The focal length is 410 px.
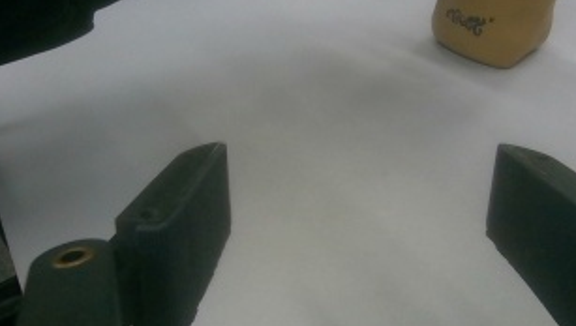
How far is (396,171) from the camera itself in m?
0.235

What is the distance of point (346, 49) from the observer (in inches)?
13.16

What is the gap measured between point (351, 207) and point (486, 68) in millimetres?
158

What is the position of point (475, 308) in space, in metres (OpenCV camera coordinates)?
(0.082, 0.063, 0.174)

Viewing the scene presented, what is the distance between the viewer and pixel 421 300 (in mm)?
181

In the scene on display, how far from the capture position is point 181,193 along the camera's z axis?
0.079 metres

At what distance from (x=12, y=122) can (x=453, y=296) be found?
0.343 metres

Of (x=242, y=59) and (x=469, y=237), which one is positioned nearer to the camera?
(x=469, y=237)

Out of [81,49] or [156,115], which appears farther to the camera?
[81,49]

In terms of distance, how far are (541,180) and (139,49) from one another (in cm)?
38.3

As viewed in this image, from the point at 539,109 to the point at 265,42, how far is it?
0.751 feet

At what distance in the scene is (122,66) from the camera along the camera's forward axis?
0.374 m

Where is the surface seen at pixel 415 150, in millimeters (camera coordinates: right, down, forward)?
(78, -7, 243)

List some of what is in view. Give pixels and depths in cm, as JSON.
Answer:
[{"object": "tan pen cup", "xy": [500, 6], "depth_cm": 25.1}]

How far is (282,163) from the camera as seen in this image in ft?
0.839

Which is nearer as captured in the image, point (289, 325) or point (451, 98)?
point (289, 325)

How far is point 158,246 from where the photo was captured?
0.227 feet

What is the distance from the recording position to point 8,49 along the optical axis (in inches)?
9.38
